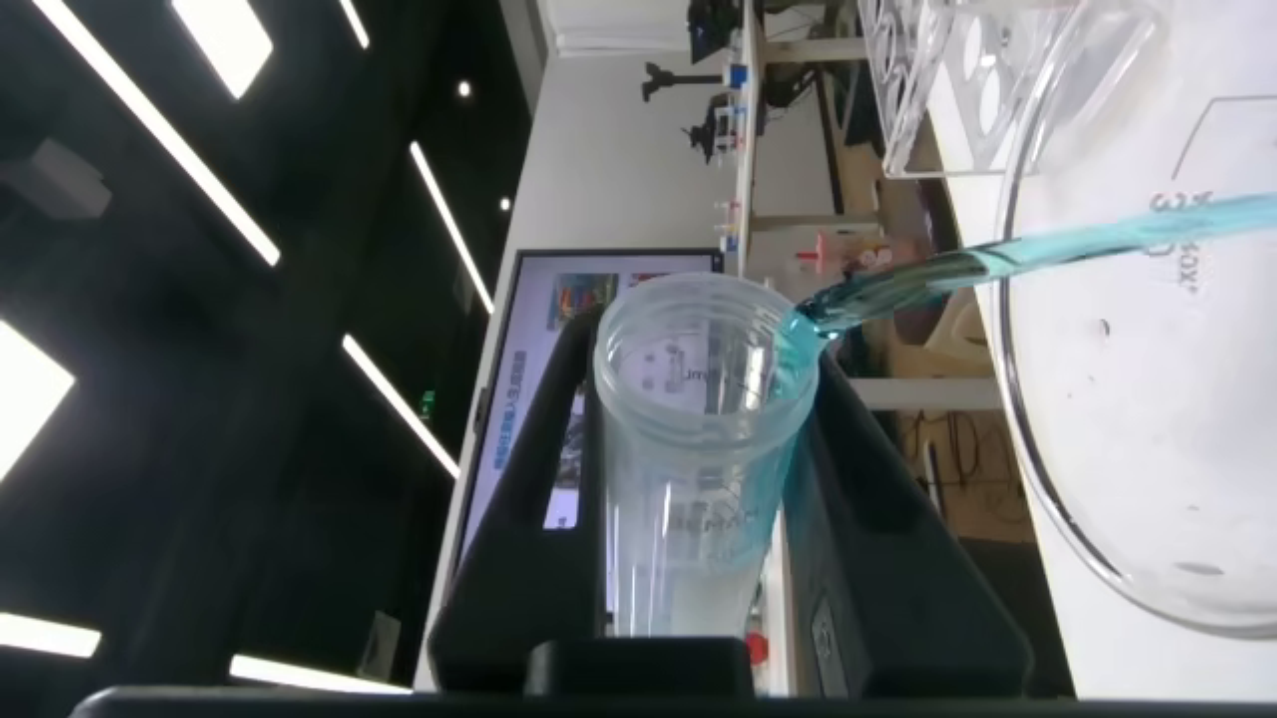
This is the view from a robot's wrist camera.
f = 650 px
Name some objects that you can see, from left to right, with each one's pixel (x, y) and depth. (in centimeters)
large television screen: [549, 288], 341.4 cm
clear glass beaker: [1140, 391], 22.4 cm

